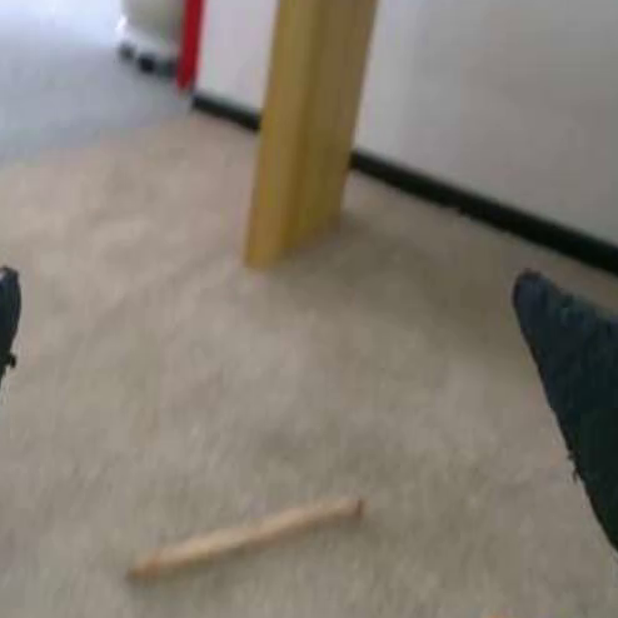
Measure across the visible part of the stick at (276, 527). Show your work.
Physical span ~ 24.0 cm
Endpoints: (127, 572), (365, 501)
Apparent span = sqrt((365 - 127)**2 + (572 - 501)**2) = 248 px
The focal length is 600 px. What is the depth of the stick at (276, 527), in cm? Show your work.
Depth = focal length * physical span / apparent span = 600 * 24.0 / 248 = 58.1 cm
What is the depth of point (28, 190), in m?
1.030
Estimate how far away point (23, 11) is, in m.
2.090
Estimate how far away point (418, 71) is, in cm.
143.3
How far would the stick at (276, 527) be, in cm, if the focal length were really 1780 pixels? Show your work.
Depth = focal length * physical span / apparent span = 1780 * 24.0 / 248 = 172.3 cm
